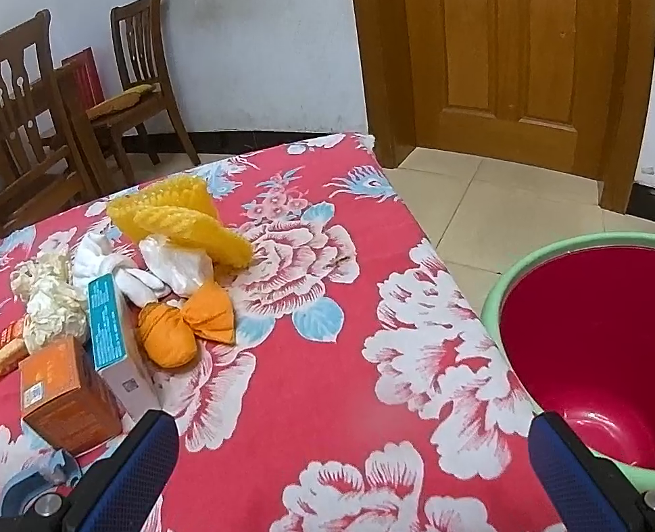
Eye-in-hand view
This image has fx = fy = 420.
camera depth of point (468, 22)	1.269 meters
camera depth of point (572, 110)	1.257 meters
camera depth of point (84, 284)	0.289 meters
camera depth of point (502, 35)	1.233 meters
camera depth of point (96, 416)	0.197 meters
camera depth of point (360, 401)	0.211 meters
